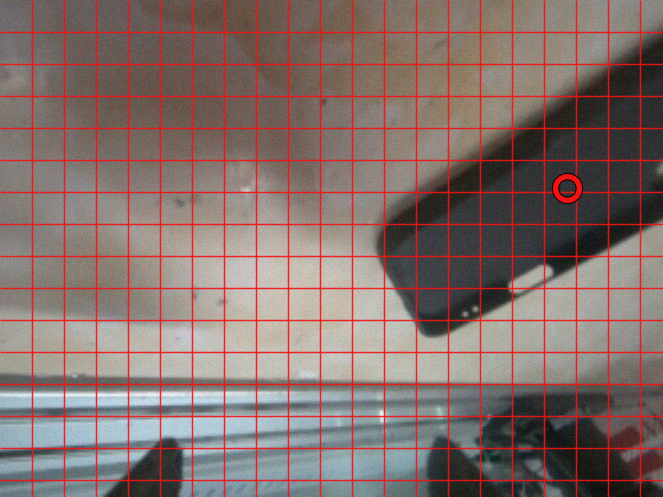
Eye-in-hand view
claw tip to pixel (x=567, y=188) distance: 12.5 centimetres.
